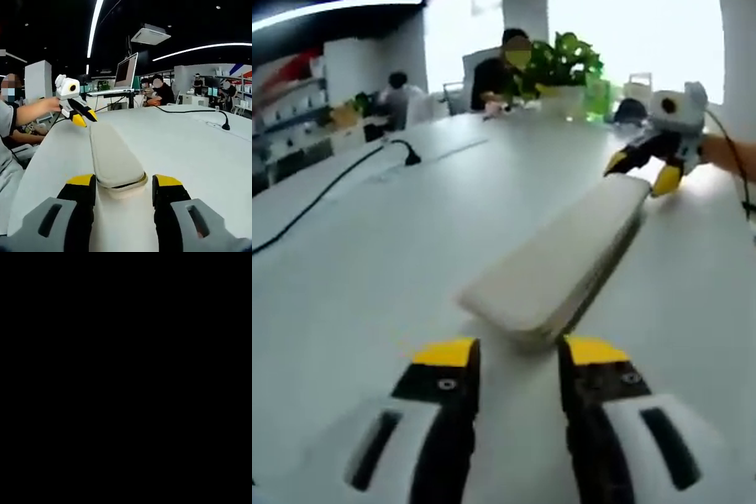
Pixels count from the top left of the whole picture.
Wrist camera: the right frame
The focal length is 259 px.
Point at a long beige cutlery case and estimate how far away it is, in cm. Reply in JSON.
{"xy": [556, 260], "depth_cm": 16.8}
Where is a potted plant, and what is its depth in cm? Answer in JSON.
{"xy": [556, 62], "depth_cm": 85.2}
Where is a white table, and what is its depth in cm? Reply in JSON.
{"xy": [366, 304], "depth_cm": 17.4}
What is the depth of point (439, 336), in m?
0.152
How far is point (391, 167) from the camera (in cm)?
50.1
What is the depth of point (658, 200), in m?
0.302
